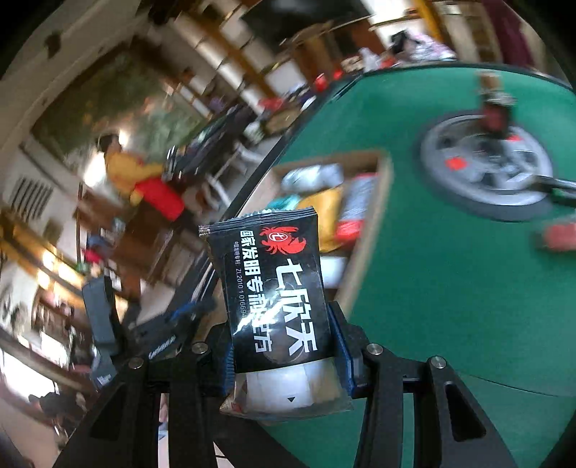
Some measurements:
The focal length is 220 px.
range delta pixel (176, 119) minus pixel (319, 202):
2.253 m
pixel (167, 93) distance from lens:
2.280 m
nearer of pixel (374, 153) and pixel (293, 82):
pixel (374, 153)
